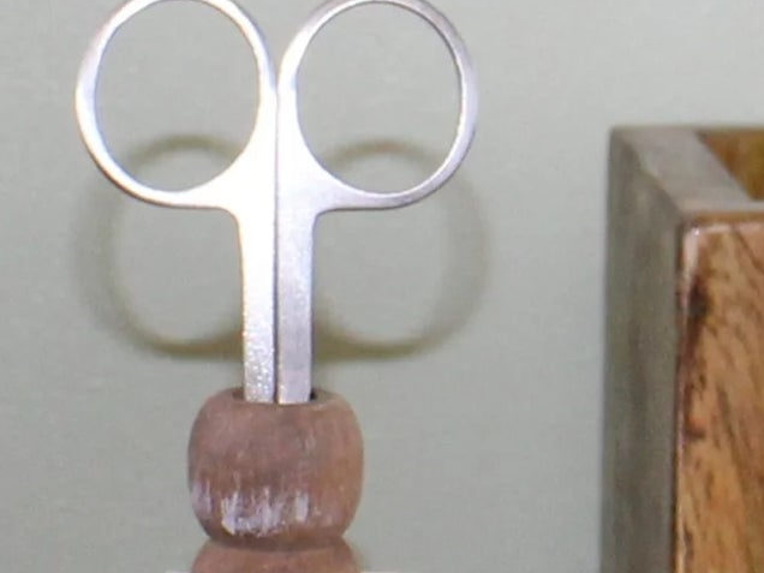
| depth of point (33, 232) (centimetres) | 66.8 |
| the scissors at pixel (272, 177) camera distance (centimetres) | 53.1 |
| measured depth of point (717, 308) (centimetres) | 56.3 |
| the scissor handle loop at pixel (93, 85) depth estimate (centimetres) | 52.9 |
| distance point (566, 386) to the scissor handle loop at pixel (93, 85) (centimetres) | 16.9 |
